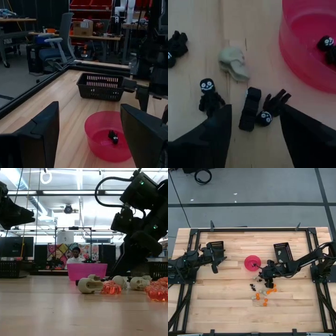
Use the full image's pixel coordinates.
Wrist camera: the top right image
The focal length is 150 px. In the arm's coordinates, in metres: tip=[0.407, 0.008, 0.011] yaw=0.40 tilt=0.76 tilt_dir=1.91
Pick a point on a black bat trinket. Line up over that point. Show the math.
Black bat trinket: pixel (260, 112)
Where the gripper would land: (254, 112)
Offset right in the picture ≈ 0.005 m
Offset up in the picture ≈ 0.002 m
Picture right, in the arm's axes = (cos(yaw), sin(yaw)) = (cos(0.40), sin(0.40)) = (0.921, 0.389)
Picture up, in the arm's axes = (-sin(yaw), cos(yaw)) = (-0.389, 0.921)
Move = offset right * picture right + offset up * picture up = 0.005 * (0.921, 0.389) + 0.002 * (-0.389, 0.921) = (0.004, 0.004) m
Target = tip + move = (0.407, 0.008) + (0.004, 0.004) = (0.411, 0.012) m
Distance to move = sqrt(0.004^2 + 0.004^2) = 0.006 m
Already lined up (within 0.02 m)? 0.006 < 0.02, so yes
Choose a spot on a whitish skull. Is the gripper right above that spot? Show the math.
Whitish skull: pixel (235, 63)
Where the gripper would land: (254, 112)
Offset right in the picture ≈ -0.016 m
Offset up in the picture ≈ 0.039 m
Picture right, in the arm's axes = (cos(yaw), sin(yaw)) = (cos(0.40), sin(0.40)) = (0.921, 0.389)
Picture up, in the arm's axes = (-sin(yaw), cos(yaw)) = (-0.389, 0.921)
Move = offset right * picture right + offset up * picture up = -0.016 * (0.921, 0.389) + 0.039 * (-0.389, 0.921) = (-0.030, 0.030) m
Target = tip + move = (0.407, 0.008) + (-0.030, 0.030) = (0.377, 0.038) m
Distance to move = sqrt((-0.030)^2 + 0.030^2) = 0.042 m
Lined up (within 0.02 m)? 0.042 >= 0.02, so no
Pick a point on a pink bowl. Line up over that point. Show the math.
Pink bowl: pixel (333, 47)
Where the gripper would land: (254, 112)
Offset right in the picture ≈ 0.072 m
Offset up in the picture ≈ 0.060 m
Picture right, in the arm's axes = (cos(yaw), sin(yaw)) = (cos(0.40), sin(0.40)) = (0.921, 0.389)
Picture up, in the arm's axes = (-sin(yaw), cos(yaw)) = (-0.389, 0.921)
Move = offset right * picture right + offset up * picture up = 0.072 * (0.921, 0.389) + 0.060 * (-0.389, 0.921) = (0.043, 0.083) m
Target = tip + move = (0.407, 0.008) + (0.043, 0.083) = (0.450, 0.091) m
Distance to move = sqrt(0.043^2 + 0.083^2) = 0.093 m
Already lined up (within 0.02 m)? 0.093 >= 0.02, so no
